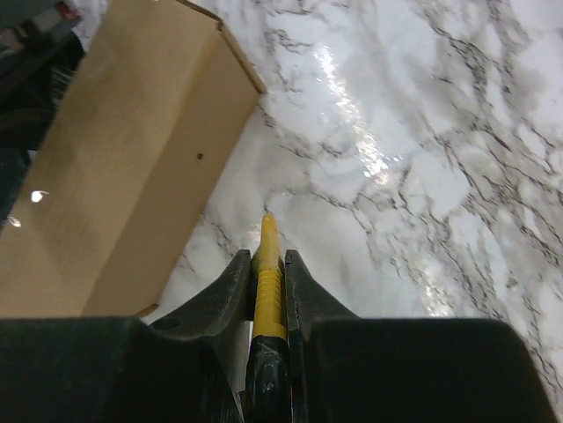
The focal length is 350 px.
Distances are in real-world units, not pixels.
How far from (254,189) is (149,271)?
87mm

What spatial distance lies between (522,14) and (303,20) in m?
0.137

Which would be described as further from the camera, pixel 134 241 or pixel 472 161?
pixel 472 161

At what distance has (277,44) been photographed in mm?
244

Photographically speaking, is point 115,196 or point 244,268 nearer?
point 244,268

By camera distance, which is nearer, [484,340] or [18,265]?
[484,340]

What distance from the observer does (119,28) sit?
155mm

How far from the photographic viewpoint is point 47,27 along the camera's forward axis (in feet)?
0.503

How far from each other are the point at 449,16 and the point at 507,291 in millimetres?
177

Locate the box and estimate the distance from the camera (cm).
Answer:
[115, 168], 15.7 cm

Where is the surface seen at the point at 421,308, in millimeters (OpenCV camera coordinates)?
(87, 60, 218)

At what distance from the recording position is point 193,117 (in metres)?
0.168

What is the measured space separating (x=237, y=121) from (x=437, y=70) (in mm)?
133

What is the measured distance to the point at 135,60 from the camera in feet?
0.508

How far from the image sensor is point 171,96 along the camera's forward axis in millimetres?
154

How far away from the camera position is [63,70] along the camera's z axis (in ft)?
0.585

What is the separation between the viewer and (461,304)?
0.213 meters

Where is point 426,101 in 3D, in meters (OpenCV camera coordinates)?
(0.092, -0.072, 0.221)
